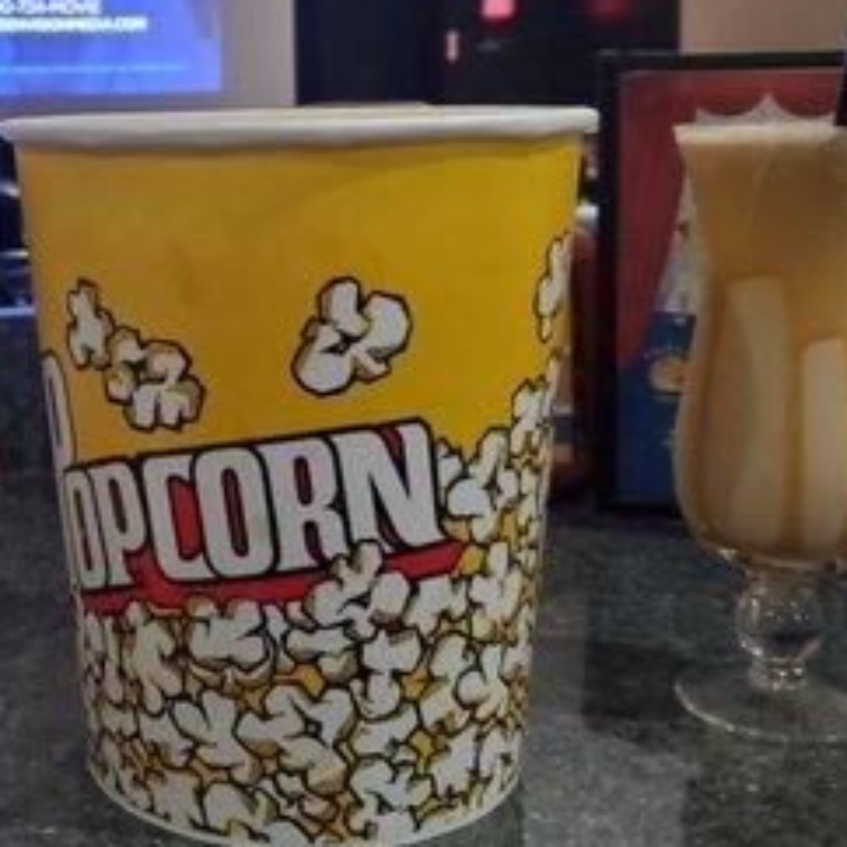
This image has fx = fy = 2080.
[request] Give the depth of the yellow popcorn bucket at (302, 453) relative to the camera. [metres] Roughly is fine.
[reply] 0.57
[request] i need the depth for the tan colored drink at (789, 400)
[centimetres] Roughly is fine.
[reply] 67
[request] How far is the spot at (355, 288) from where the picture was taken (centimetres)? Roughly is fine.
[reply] 57
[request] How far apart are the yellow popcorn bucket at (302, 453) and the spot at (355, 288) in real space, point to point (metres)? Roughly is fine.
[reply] 0.05
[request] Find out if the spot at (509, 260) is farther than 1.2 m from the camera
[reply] no
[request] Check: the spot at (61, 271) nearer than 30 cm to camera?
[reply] no
